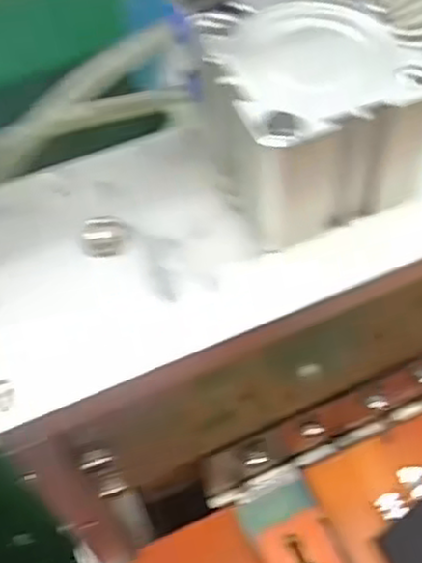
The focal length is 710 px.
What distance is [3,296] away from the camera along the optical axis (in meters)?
0.205

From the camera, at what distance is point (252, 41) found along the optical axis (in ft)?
0.652

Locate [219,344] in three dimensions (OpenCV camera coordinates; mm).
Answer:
(3, 18, 196)

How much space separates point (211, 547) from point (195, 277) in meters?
0.136

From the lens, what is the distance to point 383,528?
0.283m

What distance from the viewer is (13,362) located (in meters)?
0.191

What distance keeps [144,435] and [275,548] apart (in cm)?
8.9

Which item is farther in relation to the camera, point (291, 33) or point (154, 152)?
point (154, 152)

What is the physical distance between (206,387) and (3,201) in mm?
82

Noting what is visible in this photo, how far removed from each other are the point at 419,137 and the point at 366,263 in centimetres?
3.8

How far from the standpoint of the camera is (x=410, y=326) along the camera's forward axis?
0.827 ft

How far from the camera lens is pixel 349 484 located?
0.970 feet

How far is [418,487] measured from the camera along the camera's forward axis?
11.10 inches

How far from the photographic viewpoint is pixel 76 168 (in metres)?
0.231

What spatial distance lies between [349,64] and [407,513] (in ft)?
0.602

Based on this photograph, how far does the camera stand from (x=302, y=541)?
273 mm

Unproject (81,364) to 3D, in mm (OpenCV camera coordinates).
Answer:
(-34, 22, 191)

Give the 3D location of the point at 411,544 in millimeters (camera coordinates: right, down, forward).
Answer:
(83, 109, 275)

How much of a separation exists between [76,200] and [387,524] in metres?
0.180
